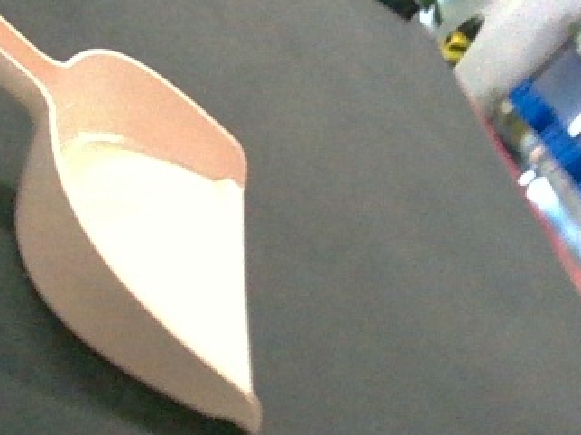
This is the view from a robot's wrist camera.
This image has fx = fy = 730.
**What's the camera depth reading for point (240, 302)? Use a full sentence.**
Seen from the camera, point (240, 302) lies at a depth of 44.3 cm.

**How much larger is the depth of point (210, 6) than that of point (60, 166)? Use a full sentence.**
Measured from the camera, point (210, 6) sits behind point (60, 166) by 51.8 cm.

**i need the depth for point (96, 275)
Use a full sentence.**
The range from the camera to point (96, 275) is 30.9 cm.

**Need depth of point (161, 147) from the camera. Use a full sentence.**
In this image, the depth of point (161, 147) is roughly 49.8 cm.

